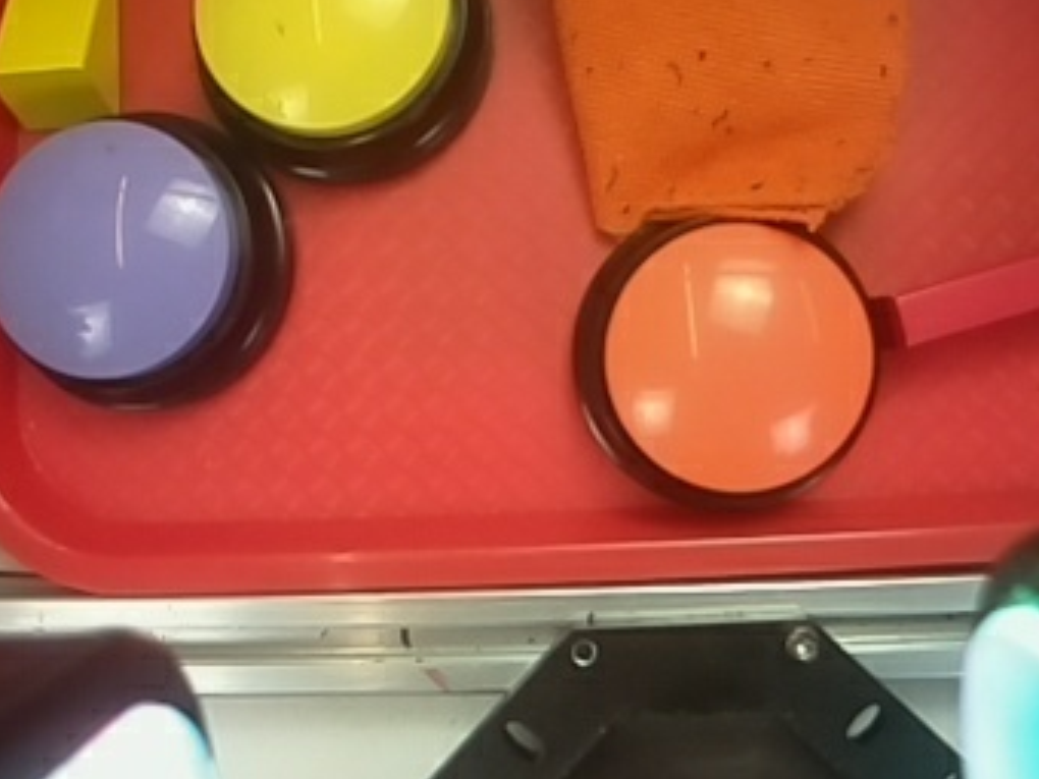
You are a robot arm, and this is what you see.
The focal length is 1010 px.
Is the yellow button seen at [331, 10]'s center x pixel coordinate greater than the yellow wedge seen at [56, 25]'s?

yes

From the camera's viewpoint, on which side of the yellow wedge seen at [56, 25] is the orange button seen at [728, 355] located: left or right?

right

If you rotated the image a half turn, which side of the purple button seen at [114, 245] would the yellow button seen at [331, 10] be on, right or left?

left

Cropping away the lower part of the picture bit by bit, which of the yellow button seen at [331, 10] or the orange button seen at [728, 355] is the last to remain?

the yellow button

